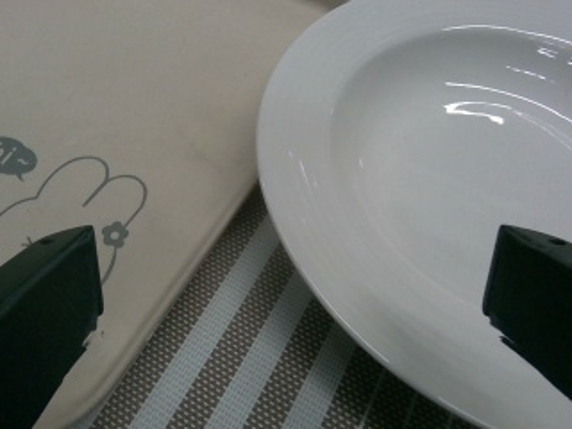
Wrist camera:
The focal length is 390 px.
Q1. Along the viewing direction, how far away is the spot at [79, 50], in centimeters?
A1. 20.7

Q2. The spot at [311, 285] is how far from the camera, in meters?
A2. 0.121

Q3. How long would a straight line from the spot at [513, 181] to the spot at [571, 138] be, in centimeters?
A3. 4.1

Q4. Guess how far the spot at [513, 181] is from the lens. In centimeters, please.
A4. 18.1

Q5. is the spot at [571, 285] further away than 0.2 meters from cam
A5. no

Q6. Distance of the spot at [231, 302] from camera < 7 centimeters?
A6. no

